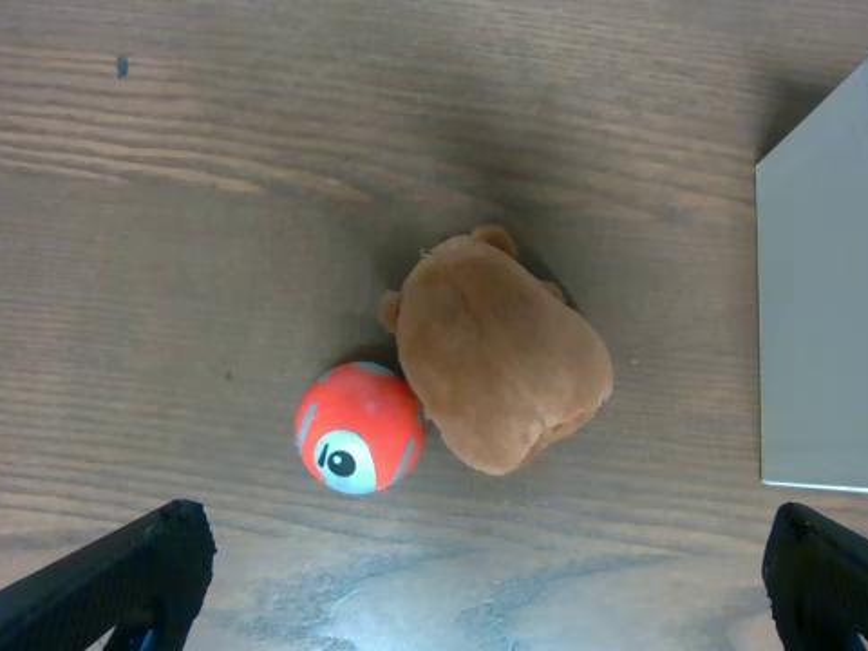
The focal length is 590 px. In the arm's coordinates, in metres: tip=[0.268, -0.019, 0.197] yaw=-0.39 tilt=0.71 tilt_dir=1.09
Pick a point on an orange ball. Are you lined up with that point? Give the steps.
Orange ball: at (360, 427)
Spot straight below the gripper: (445, 495)
Gap right in the picture ~ -0.038 m
Gap up in the picture ~ 0.029 m
Picture right, in the arm's axes = (cos(yaw), sin(yaw)) = (cos(-0.39), sin(-0.39)) = (0.925, -0.380)
Picture up, in the arm's axes = (-sin(yaw), cos(yaw)) = (0.380, 0.925)
Move = gap right * picture right + gap up * picture up = -0.038 * (0.925, -0.380) + 0.029 * (0.380, 0.925) = (-0.024, 0.041) m
Goal = tip + move = (0.268, -0.019) + (-0.024, 0.041) = (0.244, 0.022) m
Distance to move = sqrt((-0.024)**2 + 0.041**2) = 0.048 m
Lined up (within 0.02 m)? 0.048 >= 0.02, so no
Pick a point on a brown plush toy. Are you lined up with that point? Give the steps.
Brown plush toy: at (505, 362)
Spot straight below the gripper: (445, 495)
Gap right in the picture ~ 0.020 m
Gap up in the picture ~ 0.052 m
Picture right, in the arm's axes = (cos(yaw), sin(yaw)) = (cos(-0.39), sin(-0.39)) = (0.925, -0.380)
Picture up, in the arm's axes = (-sin(yaw), cos(yaw)) = (0.380, 0.925)
Move = gap right * picture right + gap up * picture up = 0.020 * (0.925, -0.380) + 0.052 * (0.380, 0.925) = (0.038, 0.040) m
Goal = tip + move = (0.268, -0.019) + (0.038, 0.040) = (0.306, 0.021) m
Distance to move = sqrt(0.038**2 + 0.040**2) = 0.055 m
Lined up (within 0.02 m)? 0.055 >= 0.02, so no
